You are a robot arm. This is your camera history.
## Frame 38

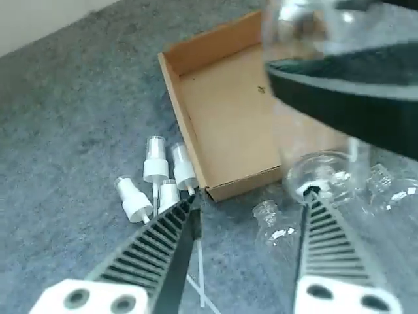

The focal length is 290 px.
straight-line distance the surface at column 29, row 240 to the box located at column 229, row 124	8.7 in
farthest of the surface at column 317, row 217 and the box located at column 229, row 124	the box located at column 229, row 124
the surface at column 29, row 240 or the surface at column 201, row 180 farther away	the surface at column 29, row 240
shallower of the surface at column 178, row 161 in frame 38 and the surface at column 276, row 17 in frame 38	the surface at column 276, row 17 in frame 38
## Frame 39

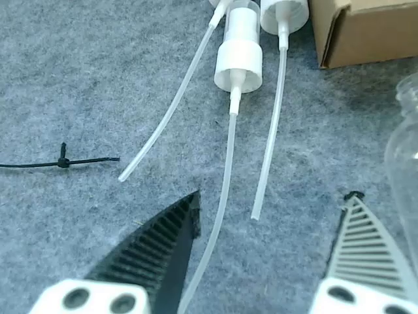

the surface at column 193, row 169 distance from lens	5.8 in
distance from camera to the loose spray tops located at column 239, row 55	5.3 in
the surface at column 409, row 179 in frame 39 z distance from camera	5.0 in
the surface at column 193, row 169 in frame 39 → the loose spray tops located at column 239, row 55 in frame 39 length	2.3 in
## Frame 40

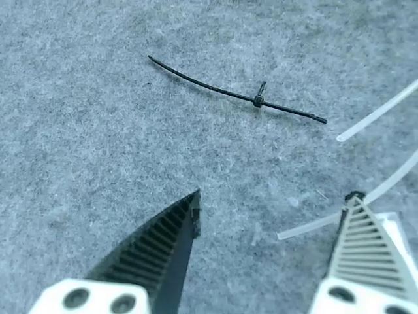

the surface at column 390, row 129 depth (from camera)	5.2 in
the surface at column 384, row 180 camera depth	5.0 in
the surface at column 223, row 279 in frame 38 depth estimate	9.2 in
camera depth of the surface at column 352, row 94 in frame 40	5.5 in
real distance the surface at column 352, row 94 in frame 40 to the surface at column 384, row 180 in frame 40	1.7 in
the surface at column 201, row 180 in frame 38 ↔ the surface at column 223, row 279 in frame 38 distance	3.2 in
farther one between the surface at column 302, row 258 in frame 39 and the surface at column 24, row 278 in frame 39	the surface at column 24, row 278 in frame 39
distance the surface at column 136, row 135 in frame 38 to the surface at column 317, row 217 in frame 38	9.2 in
